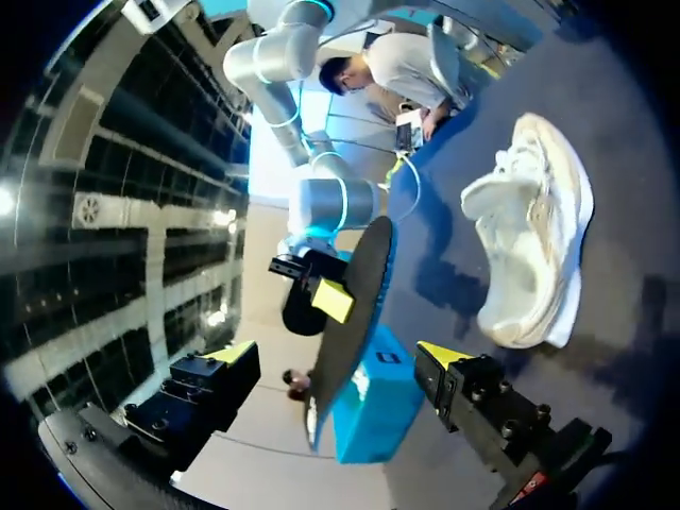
1. Give the depth of point <159, 260> relative to the camera. Use feet. Leave out the unit.
11.0
2. Guess how far point <270, 323> is from the lens. Use feet. Leave out the unit.
8.8
3. How far are point <205, 299> and point <325, 358> from each other, in feet? Leave out the unit.
19.6
4. Could you figure out which of point <205, 299> and point <344, 419> is farther away?
point <205, 299>
